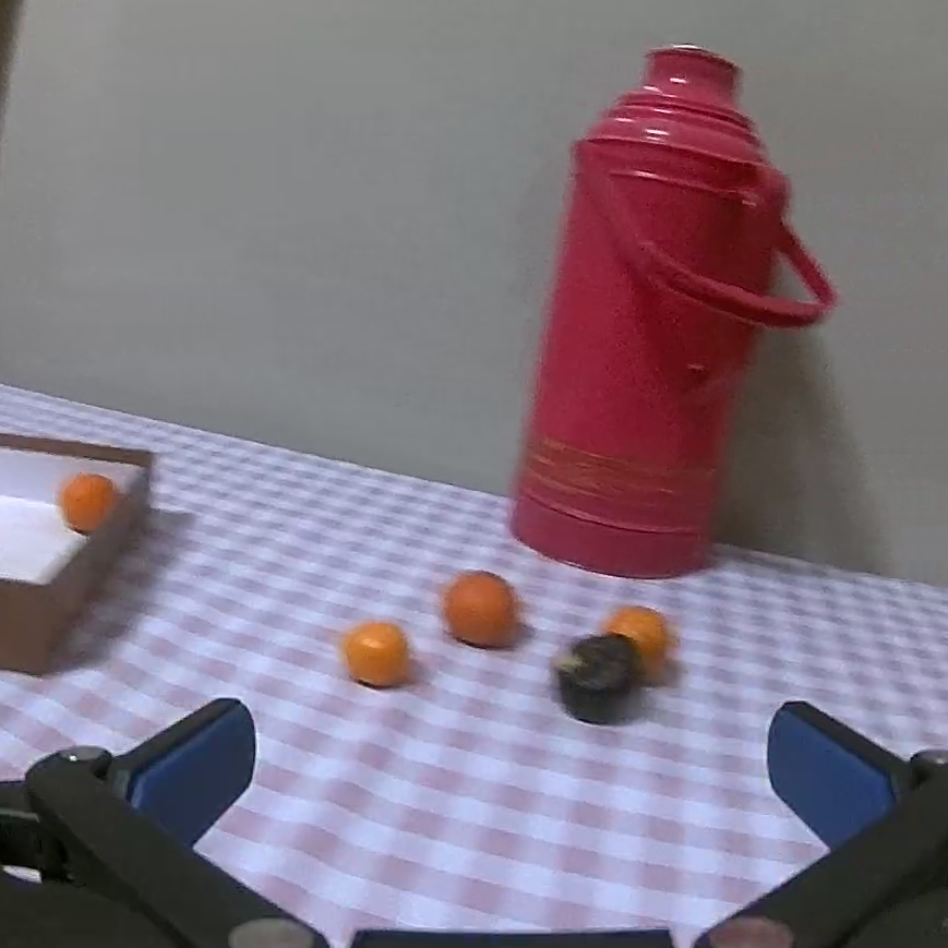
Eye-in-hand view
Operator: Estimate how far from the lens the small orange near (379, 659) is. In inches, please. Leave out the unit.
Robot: 14.1
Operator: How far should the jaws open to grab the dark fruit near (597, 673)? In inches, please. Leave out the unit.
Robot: 1.5
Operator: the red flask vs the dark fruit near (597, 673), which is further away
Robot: red flask
